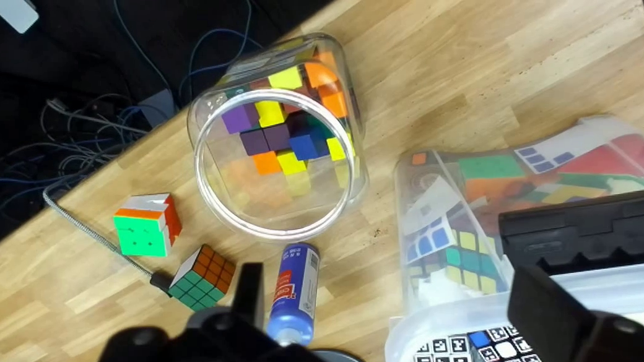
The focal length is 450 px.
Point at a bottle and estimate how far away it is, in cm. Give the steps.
Location: (290, 323)
Edges: (275, 292), (316, 296)
Size in the image = √((316 − 275)² + (296 − 292)²) = 41 px
Real size ≈ 4.7 cm
Depth = focal length × real size ÷ size in the image = 450 × 4.7 ÷ 41 = 51.6 cm
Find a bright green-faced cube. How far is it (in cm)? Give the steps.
Location: (142, 237)
Edges: (118, 235), (165, 237)
Size in the image = √((165 − 118)² + (237 − 235)²) = 47 px
Real size ≈ 5.7 cm
Depth = focal length × real size ÷ size in the image = 450 × 5.7 ÷ 47 = 54.6 cm
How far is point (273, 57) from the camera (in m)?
0.45
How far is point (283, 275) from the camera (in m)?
0.53
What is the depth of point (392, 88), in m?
0.48
